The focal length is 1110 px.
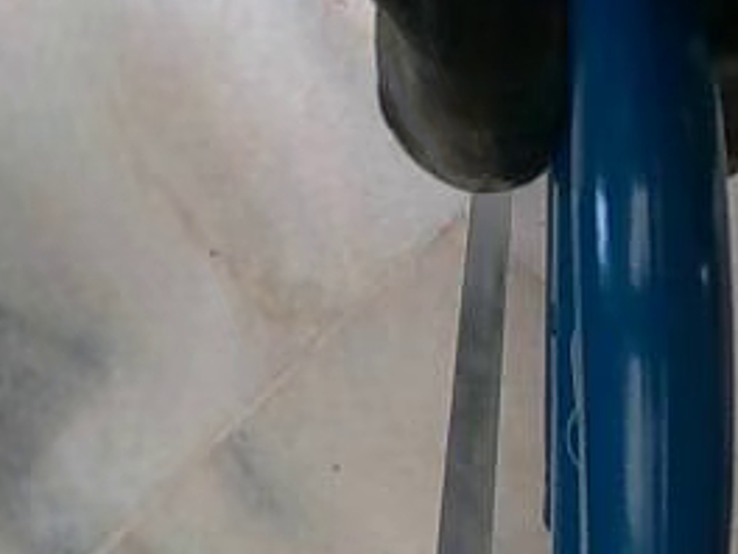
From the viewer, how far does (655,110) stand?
6.2 centimetres

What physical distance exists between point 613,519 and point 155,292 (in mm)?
601

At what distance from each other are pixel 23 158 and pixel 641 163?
2.047ft

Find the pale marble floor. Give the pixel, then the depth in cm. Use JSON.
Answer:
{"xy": [6, 247], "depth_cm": 65.9}

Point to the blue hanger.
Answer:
(635, 468)

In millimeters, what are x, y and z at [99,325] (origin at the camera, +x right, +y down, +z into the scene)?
(-146, 26, 658)

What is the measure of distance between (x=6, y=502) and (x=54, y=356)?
0.090 meters

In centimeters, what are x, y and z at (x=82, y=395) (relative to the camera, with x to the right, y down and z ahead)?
(-15.7, 6.5, 66.6)

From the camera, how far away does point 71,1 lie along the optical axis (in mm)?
633

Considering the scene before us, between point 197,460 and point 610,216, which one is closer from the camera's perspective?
point 610,216

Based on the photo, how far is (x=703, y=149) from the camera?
6.2 centimetres

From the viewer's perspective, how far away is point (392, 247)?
627mm

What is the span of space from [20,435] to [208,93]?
0.221 metres

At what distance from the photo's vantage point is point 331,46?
0.616 meters

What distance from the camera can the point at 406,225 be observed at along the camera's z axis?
624mm

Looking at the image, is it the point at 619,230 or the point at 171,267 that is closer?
the point at 619,230

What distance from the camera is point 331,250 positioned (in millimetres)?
632

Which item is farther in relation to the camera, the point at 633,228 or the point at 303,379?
the point at 303,379

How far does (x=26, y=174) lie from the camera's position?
0.651 meters
